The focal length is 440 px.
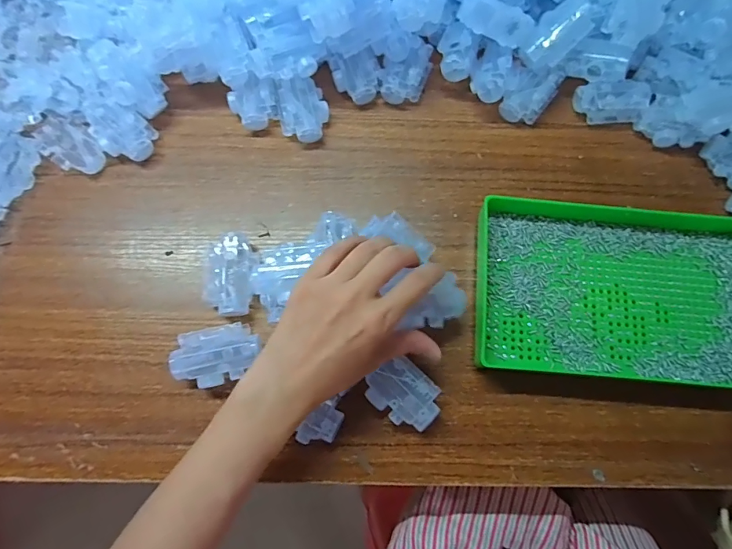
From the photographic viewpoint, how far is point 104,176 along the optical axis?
42.9 centimetres

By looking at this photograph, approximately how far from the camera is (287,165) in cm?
43.2

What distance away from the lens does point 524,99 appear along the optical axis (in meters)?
0.41

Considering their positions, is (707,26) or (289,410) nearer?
(289,410)

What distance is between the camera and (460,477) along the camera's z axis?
347mm

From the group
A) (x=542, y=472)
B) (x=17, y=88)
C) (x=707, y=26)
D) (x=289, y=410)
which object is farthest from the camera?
(x=17, y=88)

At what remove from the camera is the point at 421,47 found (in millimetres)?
431

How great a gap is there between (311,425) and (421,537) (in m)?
0.18

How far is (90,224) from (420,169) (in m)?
0.31

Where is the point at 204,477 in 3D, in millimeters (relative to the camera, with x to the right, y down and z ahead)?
(-101, 127, 279)

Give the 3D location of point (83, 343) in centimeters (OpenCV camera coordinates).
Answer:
(-24.0, 5.9, 38.5)

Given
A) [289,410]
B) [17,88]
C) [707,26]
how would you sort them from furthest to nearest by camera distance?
[17,88], [707,26], [289,410]

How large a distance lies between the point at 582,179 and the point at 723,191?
13.9 cm

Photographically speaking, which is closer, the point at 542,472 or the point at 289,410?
the point at 289,410

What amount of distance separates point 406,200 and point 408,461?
0.23 m

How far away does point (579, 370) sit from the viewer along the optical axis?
1.164ft

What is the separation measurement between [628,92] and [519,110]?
0.11 metres

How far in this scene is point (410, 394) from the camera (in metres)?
0.34

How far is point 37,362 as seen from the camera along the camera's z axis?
0.38 metres

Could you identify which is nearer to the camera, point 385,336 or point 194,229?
point 385,336

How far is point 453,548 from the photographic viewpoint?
404 mm

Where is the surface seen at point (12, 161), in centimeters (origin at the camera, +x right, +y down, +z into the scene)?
(-33.0, -10.6, 42.6)

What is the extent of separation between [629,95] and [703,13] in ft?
0.31
